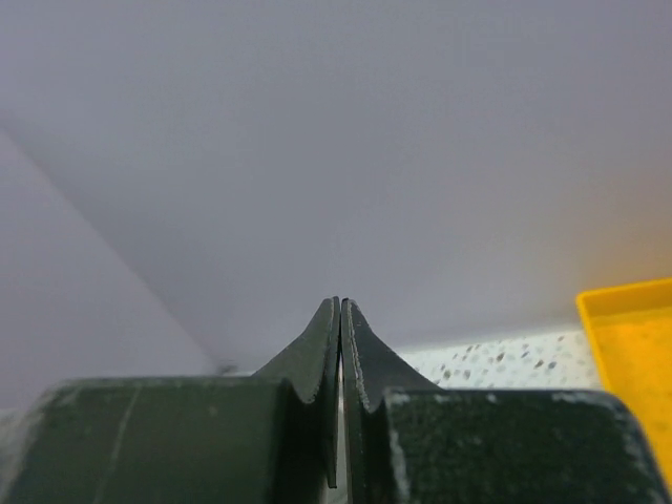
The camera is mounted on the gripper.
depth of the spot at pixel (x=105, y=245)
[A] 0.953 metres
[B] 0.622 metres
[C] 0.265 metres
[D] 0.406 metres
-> [A]
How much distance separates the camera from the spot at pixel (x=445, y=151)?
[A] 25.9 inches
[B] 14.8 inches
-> [A]
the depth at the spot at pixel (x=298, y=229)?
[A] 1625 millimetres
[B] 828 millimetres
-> [B]
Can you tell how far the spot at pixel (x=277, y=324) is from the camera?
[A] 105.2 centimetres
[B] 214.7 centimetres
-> [A]
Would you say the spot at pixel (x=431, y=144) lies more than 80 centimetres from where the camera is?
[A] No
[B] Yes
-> [A]
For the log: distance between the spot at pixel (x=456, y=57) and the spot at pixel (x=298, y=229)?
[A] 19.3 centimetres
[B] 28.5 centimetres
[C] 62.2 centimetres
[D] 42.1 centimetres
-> [D]
